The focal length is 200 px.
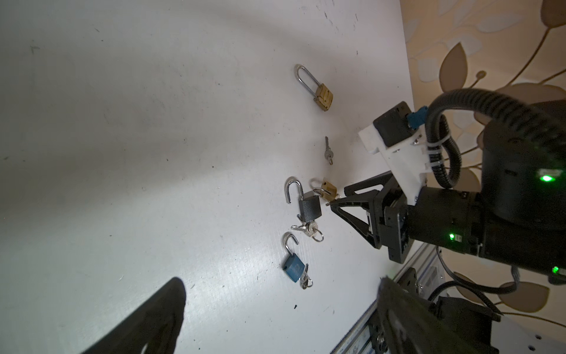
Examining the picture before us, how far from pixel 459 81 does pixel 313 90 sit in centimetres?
46.2

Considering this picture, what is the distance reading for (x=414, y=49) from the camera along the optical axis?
559mm

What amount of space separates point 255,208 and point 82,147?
0.16 m

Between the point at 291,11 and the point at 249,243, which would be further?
the point at 291,11

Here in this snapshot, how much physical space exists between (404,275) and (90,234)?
540 millimetres

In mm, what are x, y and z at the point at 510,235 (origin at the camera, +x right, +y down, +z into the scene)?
(179, 43, 154)

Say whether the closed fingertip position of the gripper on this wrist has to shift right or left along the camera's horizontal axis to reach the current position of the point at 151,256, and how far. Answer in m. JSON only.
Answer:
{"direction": "left", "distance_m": 0.114}

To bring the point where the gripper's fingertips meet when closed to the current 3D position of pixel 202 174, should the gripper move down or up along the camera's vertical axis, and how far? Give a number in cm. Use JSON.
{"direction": "up", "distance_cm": 5.3}

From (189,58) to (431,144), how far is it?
0.24m

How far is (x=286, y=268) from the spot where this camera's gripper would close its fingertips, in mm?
165

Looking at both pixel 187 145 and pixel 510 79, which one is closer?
pixel 187 145

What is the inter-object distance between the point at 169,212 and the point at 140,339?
129 mm

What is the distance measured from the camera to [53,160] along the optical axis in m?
0.14

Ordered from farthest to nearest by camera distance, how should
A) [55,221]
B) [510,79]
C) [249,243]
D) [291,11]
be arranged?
[510,79], [291,11], [249,243], [55,221]

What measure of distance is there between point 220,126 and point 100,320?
0.18 m

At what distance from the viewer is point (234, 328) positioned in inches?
8.35

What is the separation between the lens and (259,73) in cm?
24.6

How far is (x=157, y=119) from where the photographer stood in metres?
0.18

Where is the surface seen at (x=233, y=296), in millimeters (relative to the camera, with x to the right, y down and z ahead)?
(-53, 121, 213)

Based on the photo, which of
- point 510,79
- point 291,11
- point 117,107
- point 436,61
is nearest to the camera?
point 117,107

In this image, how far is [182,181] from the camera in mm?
189

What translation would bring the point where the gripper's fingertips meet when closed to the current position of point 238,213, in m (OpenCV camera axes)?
(-0.049, -0.012, 0.126)

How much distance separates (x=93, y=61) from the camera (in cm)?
15.5

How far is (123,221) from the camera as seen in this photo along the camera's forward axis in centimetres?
16.2

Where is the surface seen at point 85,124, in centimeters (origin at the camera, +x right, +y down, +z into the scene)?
(-15.1, -3.8, 15.1)

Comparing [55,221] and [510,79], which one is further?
[510,79]

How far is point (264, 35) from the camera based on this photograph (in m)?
0.25
